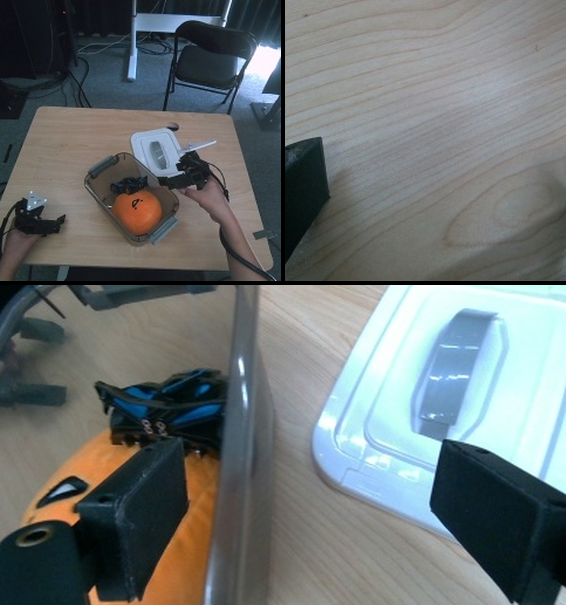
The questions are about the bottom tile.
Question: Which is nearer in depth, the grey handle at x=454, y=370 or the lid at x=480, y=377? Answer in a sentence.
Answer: Comparing how far the grey handle at x=454, y=370 and the lid at x=480, y=377 are from the camera, the nearer is the grey handle.

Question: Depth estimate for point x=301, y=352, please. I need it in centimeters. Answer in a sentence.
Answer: From where the picture was taken, point x=301, y=352 is about 29.5 centimeters away.

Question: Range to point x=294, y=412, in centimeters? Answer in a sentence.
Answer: The depth of point x=294, y=412 is 27.0 centimeters.

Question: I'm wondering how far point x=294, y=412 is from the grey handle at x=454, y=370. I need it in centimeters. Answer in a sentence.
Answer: Measured in 3D, the distance from the grey handle at x=454, y=370 to point x=294, y=412 is 12.2 centimeters.

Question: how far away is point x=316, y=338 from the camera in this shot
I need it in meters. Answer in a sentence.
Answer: The z-distance from the camera to point x=316, y=338 is 0.298 meters.

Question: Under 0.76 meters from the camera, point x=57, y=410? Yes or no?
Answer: Yes

